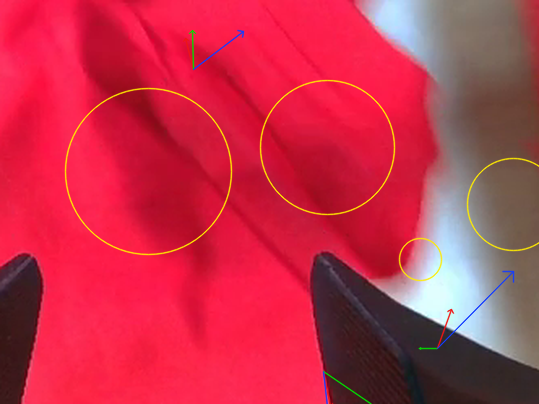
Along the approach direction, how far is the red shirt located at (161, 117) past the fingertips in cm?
The forward offset of the red shirt located at (161, 117) from the gripper's fingertips along the gripper's pointing direction is 7.7 cm.
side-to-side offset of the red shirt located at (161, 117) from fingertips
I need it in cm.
The arm's lateral step to align the jaws with the red shirt located at (161, 117) is 0.6 cm to the left.
